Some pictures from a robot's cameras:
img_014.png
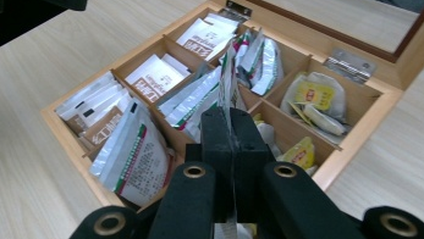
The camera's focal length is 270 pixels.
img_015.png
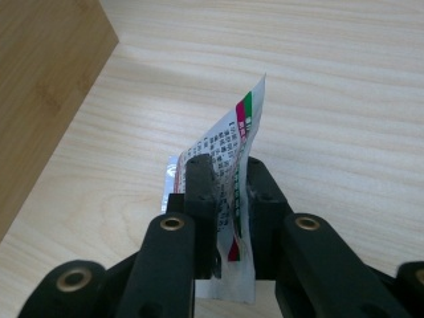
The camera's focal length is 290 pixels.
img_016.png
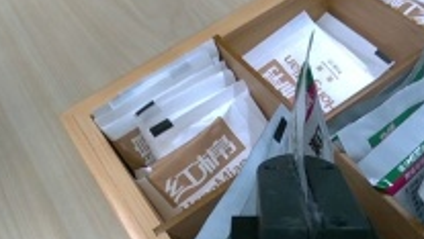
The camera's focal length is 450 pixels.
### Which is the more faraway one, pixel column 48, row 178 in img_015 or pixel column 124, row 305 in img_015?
pixel column 48, row 178 in img_015

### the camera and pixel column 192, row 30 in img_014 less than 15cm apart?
no

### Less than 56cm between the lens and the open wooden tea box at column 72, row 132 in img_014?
yes

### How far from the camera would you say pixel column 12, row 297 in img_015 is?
13.7cm

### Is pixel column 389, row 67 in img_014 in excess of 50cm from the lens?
no

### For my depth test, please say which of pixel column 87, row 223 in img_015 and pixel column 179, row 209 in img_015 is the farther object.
pixel column 87, row 223 in img_015

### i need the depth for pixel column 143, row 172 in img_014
21.5cm

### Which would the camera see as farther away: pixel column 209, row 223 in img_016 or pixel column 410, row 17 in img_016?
pixel column 410, row 17 in img_016

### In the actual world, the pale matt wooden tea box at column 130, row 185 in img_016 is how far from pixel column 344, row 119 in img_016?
8.6cm

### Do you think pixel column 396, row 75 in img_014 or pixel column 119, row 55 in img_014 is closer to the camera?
pixel column 396, row 75 in img_014

